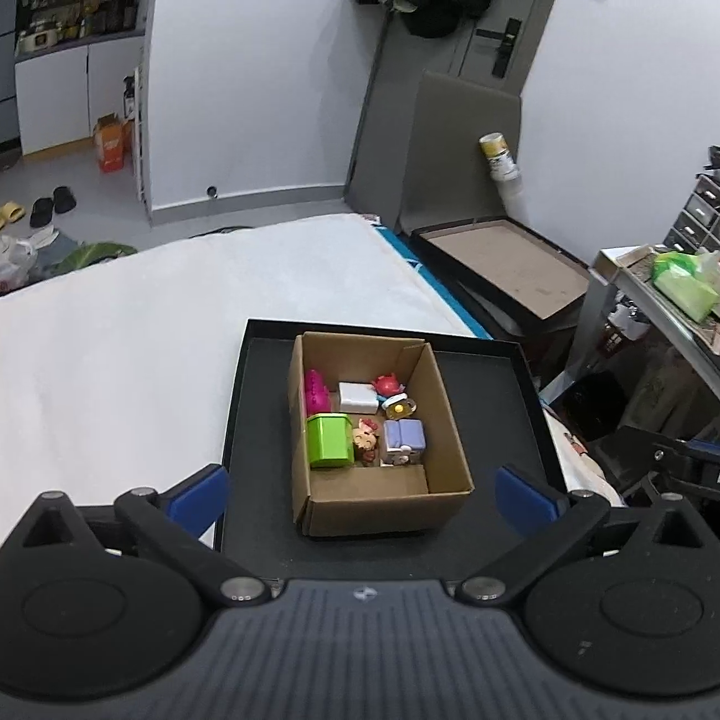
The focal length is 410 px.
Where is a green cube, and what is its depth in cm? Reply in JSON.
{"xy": [329, 431], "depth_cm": 41.9}
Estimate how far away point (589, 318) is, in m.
0.631
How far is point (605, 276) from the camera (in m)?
0.505
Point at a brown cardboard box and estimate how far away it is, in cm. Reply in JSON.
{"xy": [341, 501], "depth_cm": 33.0}
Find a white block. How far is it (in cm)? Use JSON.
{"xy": [356, 396], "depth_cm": 49.2}
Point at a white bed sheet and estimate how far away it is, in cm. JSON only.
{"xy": [89, 383], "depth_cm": 45.6}
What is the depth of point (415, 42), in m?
1.165
